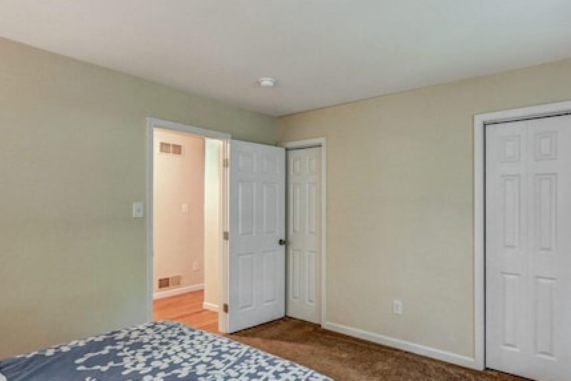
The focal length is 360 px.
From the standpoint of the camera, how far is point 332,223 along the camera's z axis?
3.72m

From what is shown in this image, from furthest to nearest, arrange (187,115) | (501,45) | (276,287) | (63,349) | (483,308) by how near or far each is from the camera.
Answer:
(276,287), (187,115), (483,308), (501,45), (63,349)

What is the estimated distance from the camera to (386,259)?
3267mm

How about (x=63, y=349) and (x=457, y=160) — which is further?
(x=457, y=160)

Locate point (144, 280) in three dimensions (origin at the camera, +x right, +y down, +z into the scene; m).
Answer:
(-1.14, 0.75, 3.06)

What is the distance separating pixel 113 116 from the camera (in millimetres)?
2957

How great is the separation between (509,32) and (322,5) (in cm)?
115

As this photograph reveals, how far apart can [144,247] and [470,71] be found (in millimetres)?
2980

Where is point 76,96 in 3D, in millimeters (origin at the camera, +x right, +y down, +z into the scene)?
(-1481, -671, 2777)

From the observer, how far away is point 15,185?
2503 millimetres

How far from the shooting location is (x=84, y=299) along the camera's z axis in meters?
2.74

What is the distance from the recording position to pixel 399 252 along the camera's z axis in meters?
3.17

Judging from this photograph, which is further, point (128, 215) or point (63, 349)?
point (128, 215)

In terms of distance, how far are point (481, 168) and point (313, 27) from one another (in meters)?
1.73

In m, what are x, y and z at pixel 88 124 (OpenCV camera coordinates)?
(-1.43, -0.48, 2.82)

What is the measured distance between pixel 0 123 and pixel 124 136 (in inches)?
29.2

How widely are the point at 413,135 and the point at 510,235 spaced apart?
1165 mm

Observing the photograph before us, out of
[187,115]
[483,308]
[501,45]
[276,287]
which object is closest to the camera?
[501,45]

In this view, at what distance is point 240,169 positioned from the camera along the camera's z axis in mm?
3768

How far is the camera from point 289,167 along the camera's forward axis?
4216 mm

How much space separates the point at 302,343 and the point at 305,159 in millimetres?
1948

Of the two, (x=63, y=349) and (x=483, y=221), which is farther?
(x=483, y=221)

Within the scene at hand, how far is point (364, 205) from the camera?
3457 millimetres
